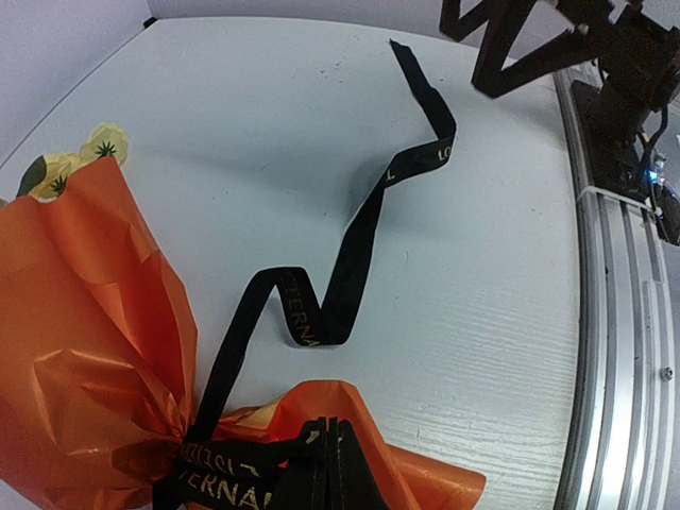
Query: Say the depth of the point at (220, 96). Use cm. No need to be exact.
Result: Approximately 39 cm
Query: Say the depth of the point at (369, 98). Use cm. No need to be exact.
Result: Approximately 37 cm
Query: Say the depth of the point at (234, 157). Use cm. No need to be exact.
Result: Approximately 33 cm
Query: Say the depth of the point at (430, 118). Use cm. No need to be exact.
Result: Approximately 35 cm
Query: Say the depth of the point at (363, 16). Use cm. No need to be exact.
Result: Approximately 49 cm
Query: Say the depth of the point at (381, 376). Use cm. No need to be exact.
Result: Approximately 22 cm
